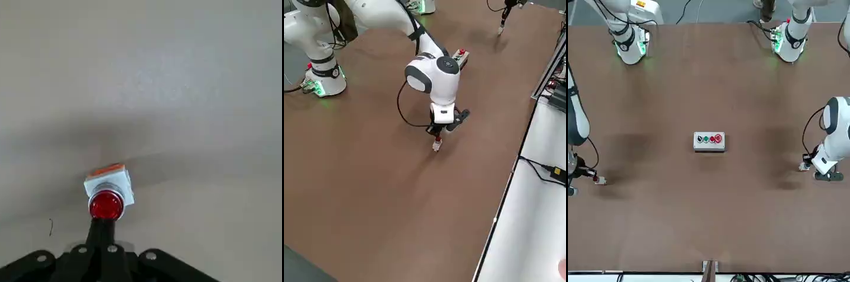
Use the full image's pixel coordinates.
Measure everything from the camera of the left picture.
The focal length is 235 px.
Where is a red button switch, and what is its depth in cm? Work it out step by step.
Position in the image: (106, 205)
Edge pixels: (90, 204), (123, 205)
Apparent size = √((123 - 90)² + (205 - 204)²) = 33 px
True size ≈ 2.4 cm
Depth = focal length · true size / apparent size = 235 · 2.4 / 33 = 17.1 cm
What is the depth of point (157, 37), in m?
0.22
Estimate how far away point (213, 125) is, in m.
0.23
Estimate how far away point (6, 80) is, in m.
0.23
